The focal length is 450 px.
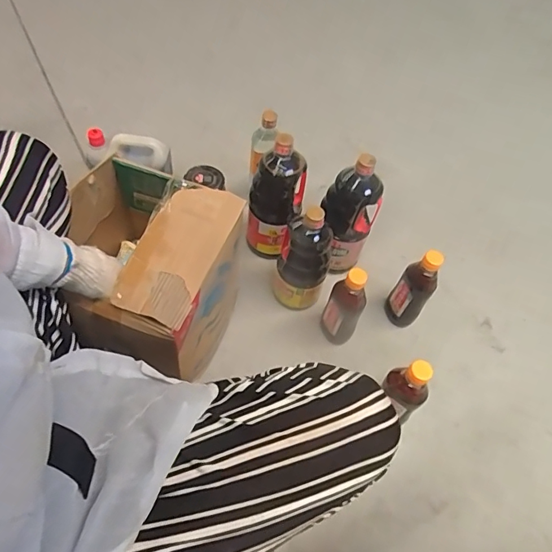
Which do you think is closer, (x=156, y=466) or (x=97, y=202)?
(x=156, y=466)

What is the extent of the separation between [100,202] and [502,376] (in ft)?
2.72

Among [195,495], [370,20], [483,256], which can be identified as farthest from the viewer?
[370,20]

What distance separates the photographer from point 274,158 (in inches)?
31.73

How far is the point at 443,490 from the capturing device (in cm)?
76.3

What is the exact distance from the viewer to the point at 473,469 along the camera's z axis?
789 millimetres

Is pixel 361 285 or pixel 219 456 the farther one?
pixel 361 285

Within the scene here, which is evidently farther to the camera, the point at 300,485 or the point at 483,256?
the point at 483,256

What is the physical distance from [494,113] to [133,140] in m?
1.23

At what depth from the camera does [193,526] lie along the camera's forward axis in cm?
38.9

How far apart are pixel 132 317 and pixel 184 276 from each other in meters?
0.09

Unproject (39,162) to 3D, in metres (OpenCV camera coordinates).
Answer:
(-0.306, -0.148, 0.581)

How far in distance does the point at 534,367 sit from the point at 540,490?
241mm

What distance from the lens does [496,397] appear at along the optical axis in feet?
2.85

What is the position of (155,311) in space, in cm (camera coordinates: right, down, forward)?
(-15.5, 4.6, 57.4)

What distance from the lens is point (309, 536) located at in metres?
0.70

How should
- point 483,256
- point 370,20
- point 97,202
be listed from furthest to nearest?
point 370,20 → point 483,256 → point 97,202

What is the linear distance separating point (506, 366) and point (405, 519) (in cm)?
38.1

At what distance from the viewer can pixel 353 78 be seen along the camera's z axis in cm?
161.6

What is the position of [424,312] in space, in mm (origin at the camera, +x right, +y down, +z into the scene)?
(315, 77, 950)

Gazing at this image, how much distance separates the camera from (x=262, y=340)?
3.088ft

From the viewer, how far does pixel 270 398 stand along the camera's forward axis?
1.459 ft

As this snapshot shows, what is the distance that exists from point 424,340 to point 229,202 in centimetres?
51.1
